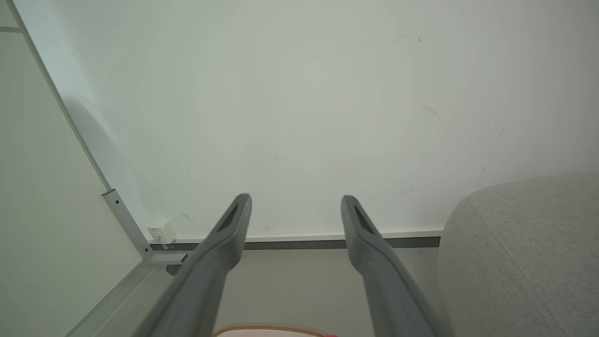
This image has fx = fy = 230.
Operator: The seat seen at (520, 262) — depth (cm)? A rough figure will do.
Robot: The camera is 26cm from the seat seen at (520, 262).
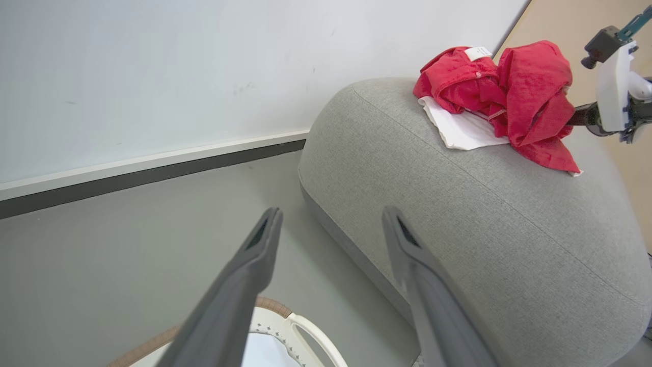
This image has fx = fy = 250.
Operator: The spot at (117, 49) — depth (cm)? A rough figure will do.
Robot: The camera is 36cm from the spot at (117, 49).
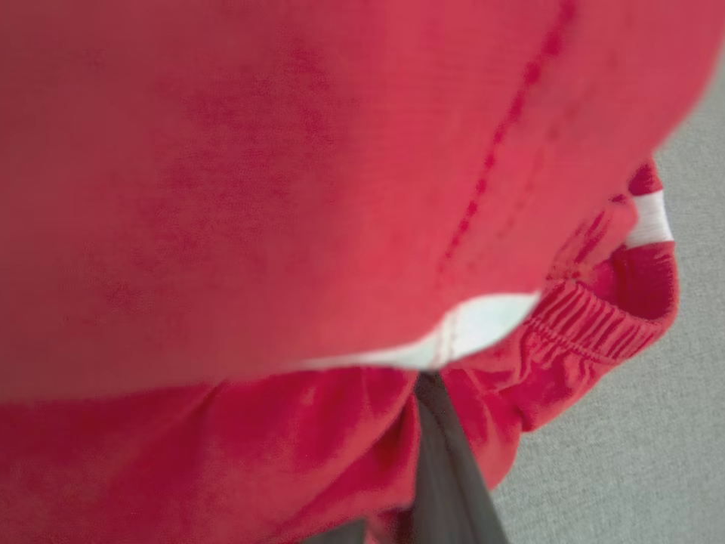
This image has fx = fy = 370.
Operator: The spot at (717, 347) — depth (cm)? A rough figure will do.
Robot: The camera is 17cm from the spot at (717, 347).
